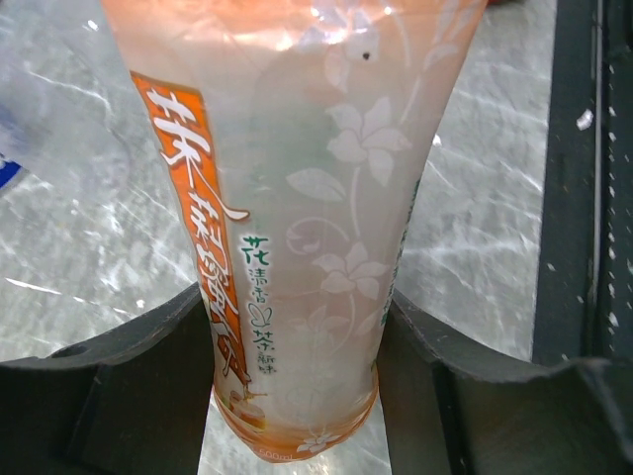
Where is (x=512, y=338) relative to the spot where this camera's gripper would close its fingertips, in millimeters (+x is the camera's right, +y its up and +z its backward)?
(116, -38, -66)

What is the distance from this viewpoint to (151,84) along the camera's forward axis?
0.064m

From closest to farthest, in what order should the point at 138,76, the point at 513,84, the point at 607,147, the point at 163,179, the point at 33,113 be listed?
the point at 138,76 → the point at 607,147 → the point at 513,84 → the point at 163,179 → the point at 33,113

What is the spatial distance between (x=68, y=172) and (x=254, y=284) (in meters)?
0.357

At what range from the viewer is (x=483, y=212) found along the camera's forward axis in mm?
249

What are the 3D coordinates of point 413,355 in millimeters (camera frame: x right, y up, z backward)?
(21, -25, -84)

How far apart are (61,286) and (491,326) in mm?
313

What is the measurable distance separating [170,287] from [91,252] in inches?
3.36

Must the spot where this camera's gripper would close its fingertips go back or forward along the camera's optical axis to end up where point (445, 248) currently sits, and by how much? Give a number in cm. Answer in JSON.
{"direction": "forward", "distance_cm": 9.5}

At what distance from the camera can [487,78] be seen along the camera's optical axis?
29.0cm

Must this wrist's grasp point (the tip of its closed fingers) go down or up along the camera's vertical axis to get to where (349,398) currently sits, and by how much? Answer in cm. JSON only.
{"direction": "down", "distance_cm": 2.9}

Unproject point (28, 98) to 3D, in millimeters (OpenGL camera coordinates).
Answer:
(-317, 156, -423)

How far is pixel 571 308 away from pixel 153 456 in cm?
22.5

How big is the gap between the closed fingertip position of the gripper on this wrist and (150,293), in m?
0.176

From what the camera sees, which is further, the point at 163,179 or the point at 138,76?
the point at 163,179

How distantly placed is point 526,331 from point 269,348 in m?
0.179

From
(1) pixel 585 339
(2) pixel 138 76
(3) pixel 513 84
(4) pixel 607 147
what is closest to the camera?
(2) pixel 138 76

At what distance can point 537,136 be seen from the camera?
261mm

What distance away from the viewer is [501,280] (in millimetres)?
229

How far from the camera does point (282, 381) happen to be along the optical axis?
10.2 centimetres

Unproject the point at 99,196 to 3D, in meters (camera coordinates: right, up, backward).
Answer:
(-0.188, 0.038, -0.335)

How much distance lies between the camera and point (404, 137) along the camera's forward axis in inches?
2.46

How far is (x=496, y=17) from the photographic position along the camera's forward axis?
31.3 centimetres

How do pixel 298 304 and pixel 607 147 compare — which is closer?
pixel 298 304

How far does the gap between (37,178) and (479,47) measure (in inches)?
16.18

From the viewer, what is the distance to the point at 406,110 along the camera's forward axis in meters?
0.060

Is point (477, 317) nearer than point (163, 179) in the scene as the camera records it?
Yes
